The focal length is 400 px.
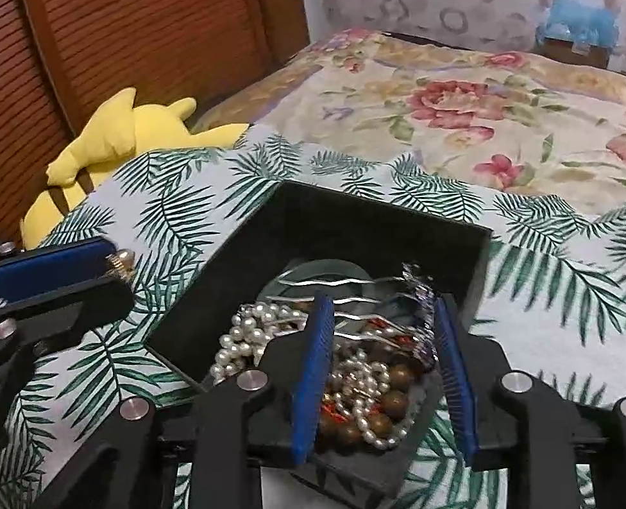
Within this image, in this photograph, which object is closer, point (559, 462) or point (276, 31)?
point (559, 462)

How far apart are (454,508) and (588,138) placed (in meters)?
0.88

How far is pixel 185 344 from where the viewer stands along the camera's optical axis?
0.654 feet

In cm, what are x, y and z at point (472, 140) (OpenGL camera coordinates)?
(34.6, 24.7, -78.9)

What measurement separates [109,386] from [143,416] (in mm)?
197

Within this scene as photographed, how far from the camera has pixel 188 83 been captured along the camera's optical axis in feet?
3.39

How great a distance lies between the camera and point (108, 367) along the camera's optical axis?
243mm

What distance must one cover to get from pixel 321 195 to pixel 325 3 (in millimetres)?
2217

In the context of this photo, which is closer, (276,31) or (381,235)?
(381,235)

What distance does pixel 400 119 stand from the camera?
0.91 m

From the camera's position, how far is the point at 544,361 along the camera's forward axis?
7.03 inches

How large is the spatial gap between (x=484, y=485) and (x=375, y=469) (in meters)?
0.05

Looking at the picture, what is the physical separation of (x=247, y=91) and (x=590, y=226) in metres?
0.93

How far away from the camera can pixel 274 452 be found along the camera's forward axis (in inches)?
2.84

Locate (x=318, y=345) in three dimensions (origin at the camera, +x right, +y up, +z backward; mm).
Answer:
(1, -24, -103)

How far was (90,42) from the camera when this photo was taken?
73.7 cm

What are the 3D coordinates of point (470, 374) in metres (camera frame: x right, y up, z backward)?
(0.035, -0.028, -0.082)

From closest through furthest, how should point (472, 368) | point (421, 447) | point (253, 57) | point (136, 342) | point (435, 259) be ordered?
point (472, 368) → point (421, 447) → point (435, 259) → point (136, 342) → point (253, 57)

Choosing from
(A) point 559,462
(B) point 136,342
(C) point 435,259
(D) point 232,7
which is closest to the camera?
(A) point 559,462

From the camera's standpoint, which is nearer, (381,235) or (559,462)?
(559,462)

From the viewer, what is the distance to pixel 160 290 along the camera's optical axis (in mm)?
280

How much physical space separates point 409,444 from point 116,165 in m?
0.67

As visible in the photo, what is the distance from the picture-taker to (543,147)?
0.73 metres
